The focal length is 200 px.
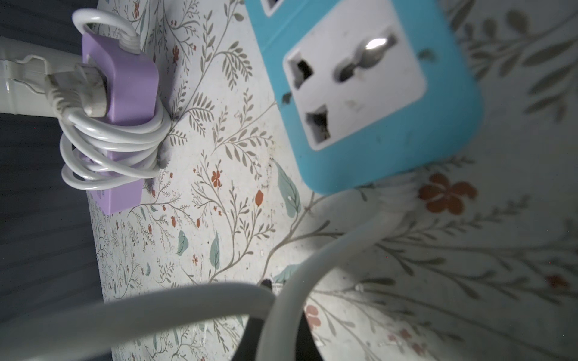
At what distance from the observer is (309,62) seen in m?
0.07

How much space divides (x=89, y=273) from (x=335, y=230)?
2.608 feet

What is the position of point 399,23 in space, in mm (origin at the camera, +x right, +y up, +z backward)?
(29, 34, -48)

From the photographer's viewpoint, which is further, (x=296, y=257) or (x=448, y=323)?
(x=296, y=257)

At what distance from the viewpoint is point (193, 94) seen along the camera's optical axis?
16.6cm

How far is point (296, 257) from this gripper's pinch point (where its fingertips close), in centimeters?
2.3

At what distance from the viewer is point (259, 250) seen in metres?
0.13

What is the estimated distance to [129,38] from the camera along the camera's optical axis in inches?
5.79

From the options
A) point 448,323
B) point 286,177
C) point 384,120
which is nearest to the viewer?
point 384,120

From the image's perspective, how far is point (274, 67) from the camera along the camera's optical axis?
74 mm

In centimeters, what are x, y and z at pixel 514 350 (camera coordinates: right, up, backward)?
(7.3, -5.0, -6.3)

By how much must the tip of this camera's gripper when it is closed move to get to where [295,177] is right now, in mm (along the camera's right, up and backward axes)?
(7, 51, -15)

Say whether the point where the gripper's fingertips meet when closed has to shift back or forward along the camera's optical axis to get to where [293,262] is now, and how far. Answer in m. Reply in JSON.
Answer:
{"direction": "forward", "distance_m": 0.021}

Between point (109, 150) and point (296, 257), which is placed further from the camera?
point (109, 150)

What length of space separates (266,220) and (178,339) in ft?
0.74

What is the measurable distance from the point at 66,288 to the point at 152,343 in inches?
17.91

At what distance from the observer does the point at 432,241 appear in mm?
74

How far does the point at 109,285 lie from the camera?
48.4cm

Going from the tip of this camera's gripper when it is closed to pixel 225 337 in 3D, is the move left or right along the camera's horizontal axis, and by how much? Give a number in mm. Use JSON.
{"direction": "left", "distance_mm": 48}

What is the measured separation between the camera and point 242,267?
14.8 centimetres

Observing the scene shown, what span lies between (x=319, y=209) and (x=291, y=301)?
4.6cm

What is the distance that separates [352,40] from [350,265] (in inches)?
3.31

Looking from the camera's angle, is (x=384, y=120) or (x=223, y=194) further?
(x=223, y=194)

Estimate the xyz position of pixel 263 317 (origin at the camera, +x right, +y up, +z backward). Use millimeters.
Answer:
(-6, -45, -69)

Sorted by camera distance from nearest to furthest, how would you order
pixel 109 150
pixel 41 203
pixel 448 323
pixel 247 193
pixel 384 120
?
pixel 384 120 → pixel 448 323 → pixel 247 193 → pixel 109 150 → pixel 41 203

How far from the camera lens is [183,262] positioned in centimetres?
21.0
